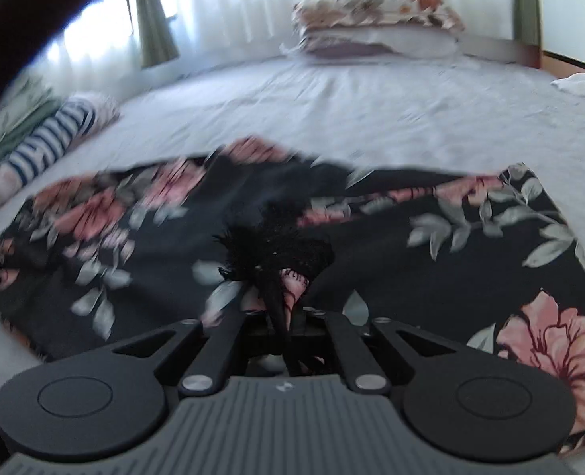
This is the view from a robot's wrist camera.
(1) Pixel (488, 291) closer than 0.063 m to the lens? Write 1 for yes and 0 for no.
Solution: 0
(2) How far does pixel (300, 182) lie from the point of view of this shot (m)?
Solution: The depth of pixel (300, 182) is 0.263 m.
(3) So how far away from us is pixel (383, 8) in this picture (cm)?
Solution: Pixel (383, 8) sits 85.1 cm from the camera.
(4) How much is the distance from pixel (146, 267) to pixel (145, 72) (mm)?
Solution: The distance of pixel (146, 267) from pixel (145, 72) is about 1850 mm.
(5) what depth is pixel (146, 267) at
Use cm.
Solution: The depth of pixel (146, 267) is 21.1 cm.
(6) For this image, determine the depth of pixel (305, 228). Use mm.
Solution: In this image, the depth of pixel (305, 228) is roughly 217 mm.
